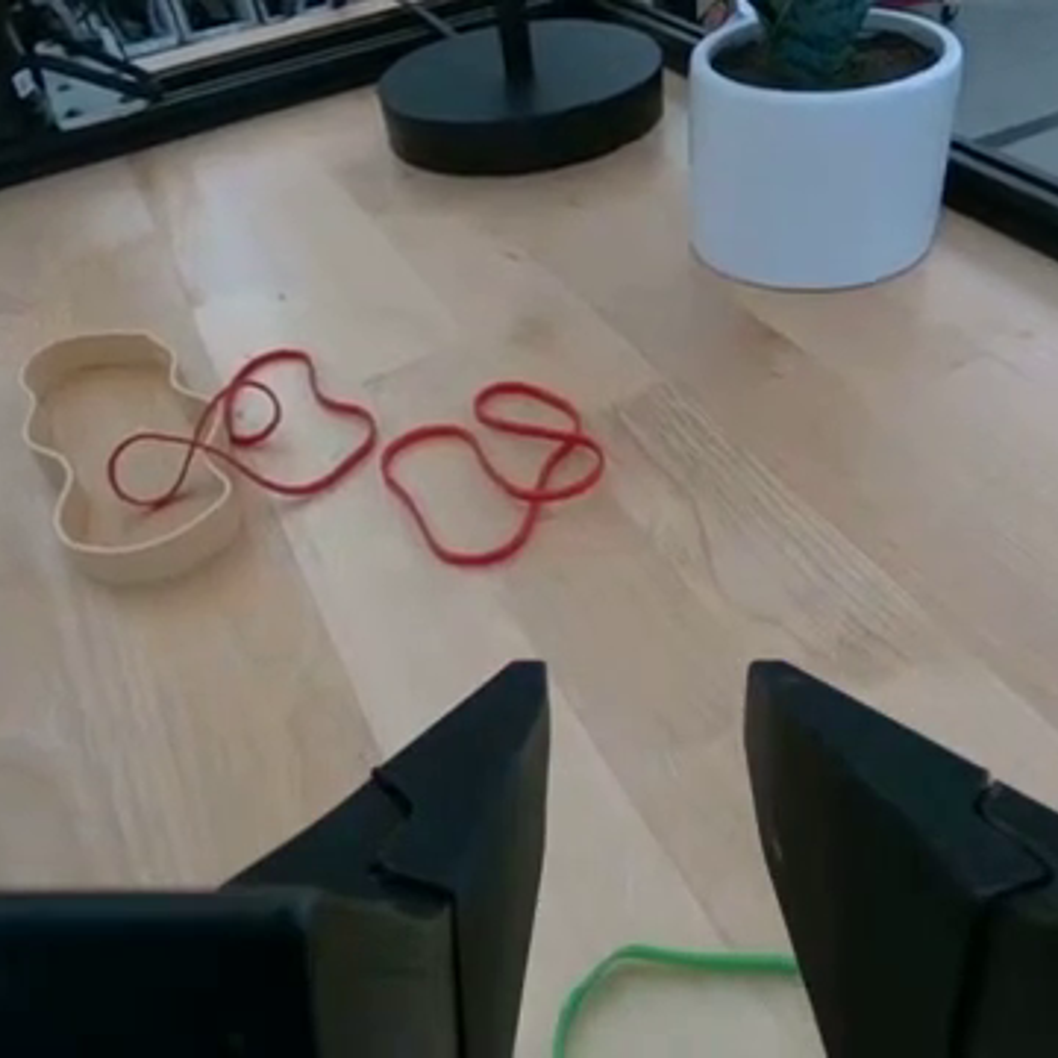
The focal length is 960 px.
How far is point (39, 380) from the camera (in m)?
0.37
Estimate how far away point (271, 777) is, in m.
0.23
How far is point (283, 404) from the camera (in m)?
0.35
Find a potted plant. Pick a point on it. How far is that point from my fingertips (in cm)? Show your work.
Where the fingertips would meet: at (643, 698), depth ≈ 10.9 cm
Potted plant: at (824, 74), depth ≈ 34.3 cm
Ahead = object depth − fingertip depth = 34.3 − 10.9 = 23.4 cm
Right of the fingertips ≈ 8.8 cm
Down from the fingertips ≈ -18.5 cm
Straight-line distance = √(ahead² + right² + down²) = √(23.4² + 8.8² + (-18.5)²) = 31.1 cm
